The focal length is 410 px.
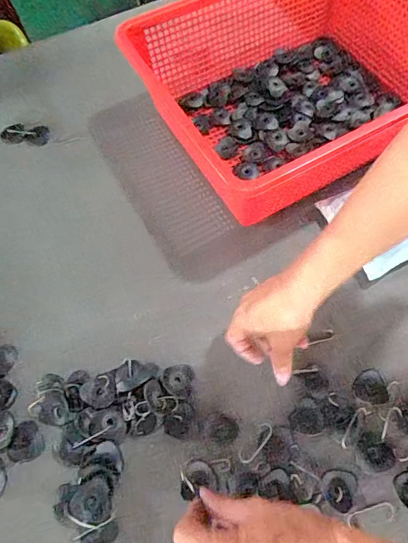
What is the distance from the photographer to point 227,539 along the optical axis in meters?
0.28

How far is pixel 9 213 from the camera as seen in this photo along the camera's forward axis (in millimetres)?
552

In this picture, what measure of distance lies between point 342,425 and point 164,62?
1.693 feet

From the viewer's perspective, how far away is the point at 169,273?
0.50 meters

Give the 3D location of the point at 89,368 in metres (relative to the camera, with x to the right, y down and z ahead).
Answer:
(-0.124, 0.105, 0.456)

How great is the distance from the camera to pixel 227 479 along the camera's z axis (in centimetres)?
39.9

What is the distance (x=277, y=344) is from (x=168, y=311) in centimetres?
15.3

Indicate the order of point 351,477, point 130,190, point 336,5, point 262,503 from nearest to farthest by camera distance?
point 262,503 < point 351,477 < point 130,190 < point 336,5

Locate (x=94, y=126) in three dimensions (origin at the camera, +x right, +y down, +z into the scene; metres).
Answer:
(-0.163, -0.216, 0.611)

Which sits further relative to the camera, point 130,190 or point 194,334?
point 130,190

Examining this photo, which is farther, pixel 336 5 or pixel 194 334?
pixel 336 5

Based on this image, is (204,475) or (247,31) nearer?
(204,475)

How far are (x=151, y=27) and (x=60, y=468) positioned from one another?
52.5 centimetres

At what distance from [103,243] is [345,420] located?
0.34 metres

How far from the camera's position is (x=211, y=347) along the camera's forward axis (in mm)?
456

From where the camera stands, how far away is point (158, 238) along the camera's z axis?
20.64 inches

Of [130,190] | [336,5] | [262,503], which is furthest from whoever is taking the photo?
[336,5]

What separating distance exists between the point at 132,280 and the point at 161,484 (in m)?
0.22

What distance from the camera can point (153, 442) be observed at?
41.6cm

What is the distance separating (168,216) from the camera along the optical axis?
539mm

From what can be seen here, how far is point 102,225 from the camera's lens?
21.11 inches

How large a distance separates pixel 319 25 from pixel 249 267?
1.410 ft

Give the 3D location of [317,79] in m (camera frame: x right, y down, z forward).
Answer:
(0.176, -0.299, 0.627)
